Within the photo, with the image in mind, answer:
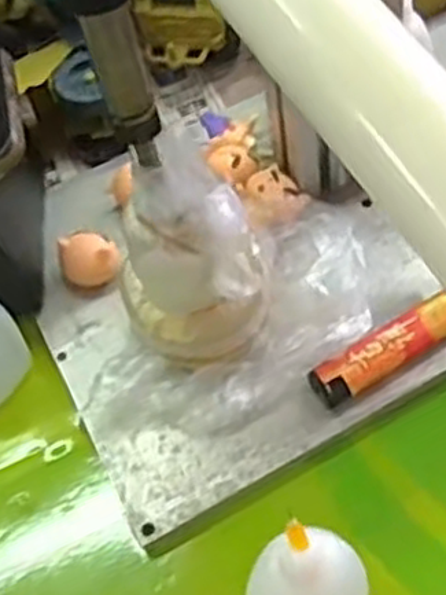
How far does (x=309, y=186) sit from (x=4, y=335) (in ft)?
0.540

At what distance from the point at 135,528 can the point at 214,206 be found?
0.527 feet

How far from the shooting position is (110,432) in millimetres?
413

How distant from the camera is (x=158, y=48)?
0.524 m

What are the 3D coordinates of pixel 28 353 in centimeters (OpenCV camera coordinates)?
(-9.2, 2.6, 43.9)

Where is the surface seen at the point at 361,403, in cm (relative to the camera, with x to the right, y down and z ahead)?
(6.3, 4.8, 40.2)

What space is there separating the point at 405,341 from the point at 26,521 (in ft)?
0.609

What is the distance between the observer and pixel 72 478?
41.6 centimetres

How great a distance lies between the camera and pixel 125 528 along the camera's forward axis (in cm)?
40.1

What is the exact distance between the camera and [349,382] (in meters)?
0.399

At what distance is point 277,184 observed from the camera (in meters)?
0.446

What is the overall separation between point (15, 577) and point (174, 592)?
0.220 feet

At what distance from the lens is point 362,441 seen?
39.7 centimetres

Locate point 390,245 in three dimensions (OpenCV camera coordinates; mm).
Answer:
(86, -27, 448)

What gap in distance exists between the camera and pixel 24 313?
1.465 feet

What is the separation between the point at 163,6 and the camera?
0.505m
